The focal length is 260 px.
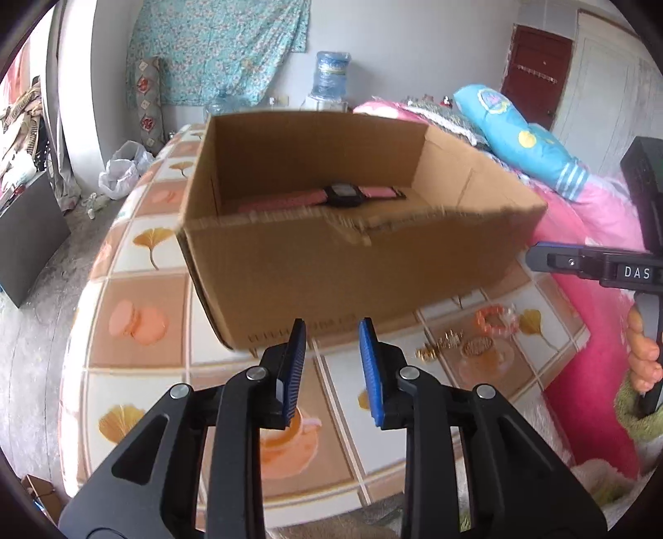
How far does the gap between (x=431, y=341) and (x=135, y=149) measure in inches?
73.02

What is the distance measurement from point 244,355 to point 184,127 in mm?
667

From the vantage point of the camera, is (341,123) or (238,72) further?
(238,72)

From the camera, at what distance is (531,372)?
177 mm

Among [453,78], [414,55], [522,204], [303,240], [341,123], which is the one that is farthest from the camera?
[453,78]

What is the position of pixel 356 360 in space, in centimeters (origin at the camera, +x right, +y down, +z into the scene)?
(1.7, 7.2, 17.8)

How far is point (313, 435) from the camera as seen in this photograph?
134 mm

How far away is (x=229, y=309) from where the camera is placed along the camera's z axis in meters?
0.12

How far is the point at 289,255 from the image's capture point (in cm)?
10.9

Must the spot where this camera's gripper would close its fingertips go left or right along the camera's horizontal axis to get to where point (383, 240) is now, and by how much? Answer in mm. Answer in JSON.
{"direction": "right", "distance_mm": 25}

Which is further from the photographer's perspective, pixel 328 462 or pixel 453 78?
pixel 453 78

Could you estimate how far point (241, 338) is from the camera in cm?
14.7

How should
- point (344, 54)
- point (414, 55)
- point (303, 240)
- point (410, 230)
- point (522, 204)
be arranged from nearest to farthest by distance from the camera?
point (303, 240), point (410, 230), point (522, 204), point (344, 54), point (414, 55)

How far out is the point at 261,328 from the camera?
0.477 feet

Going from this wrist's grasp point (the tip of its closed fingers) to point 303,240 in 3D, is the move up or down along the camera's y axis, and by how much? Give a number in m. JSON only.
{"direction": "up", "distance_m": 0.044}

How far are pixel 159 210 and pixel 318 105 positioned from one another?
1.73 metres

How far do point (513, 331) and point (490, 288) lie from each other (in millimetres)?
61

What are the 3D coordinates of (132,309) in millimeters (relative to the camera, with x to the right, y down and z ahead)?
(-175, 39, 167)

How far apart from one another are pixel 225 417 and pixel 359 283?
107 mm

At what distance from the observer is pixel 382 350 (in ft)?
0.31

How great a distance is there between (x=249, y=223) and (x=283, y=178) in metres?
0.24

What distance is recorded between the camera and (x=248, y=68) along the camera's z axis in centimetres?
138.8

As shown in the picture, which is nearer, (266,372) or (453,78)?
(266,372)

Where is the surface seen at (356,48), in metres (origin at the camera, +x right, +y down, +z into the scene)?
(0.176, -1.713, 1.479)

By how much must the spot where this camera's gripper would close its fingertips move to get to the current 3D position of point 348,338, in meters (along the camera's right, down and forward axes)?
(0.012, 0.023, 0.060)

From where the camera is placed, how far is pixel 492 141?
612mm

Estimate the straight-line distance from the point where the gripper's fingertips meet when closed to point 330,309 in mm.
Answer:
28
